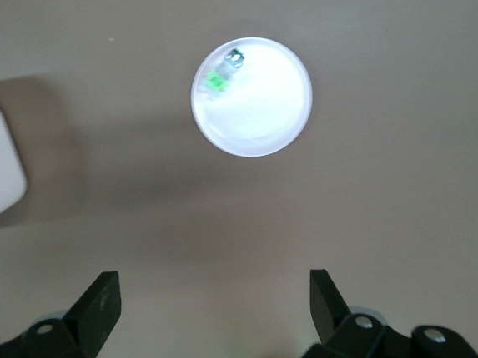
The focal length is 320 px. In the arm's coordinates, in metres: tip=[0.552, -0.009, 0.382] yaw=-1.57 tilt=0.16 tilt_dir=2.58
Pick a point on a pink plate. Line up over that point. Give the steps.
Pink plate: pixel (264, 116)
Going straight down, the gripper lands at: (247, 137)
Offset right in the picture ≈ 0.027 m
Offset up in the picture ≈ 0.034 m
Picture right, in the arm's axes = (cos(yaw), sin(yaw)) = (cos(-1.57), sin(-1.57)) = (0.001, -1.000)
Picture up, in the arm's axes = (-sin(yaw), cos(yaw)) = (1.000, 0.001)
Move = offset right * picture right + offset up * picture up = 0.027 * (0.001, -1.000) + 0.034 * (1.000, 0.001) = (0.034, -0.027) m
New position = tip + move = (0.552, -0.009) + (0.034, -0.027) = (0.586, -0.036) m
Length of the move = sqrt(0.034^2 + (-0.027)^2) = 0.043 m
Already lined up (within 0.02 m)? 0.043 >= 0.02, so no
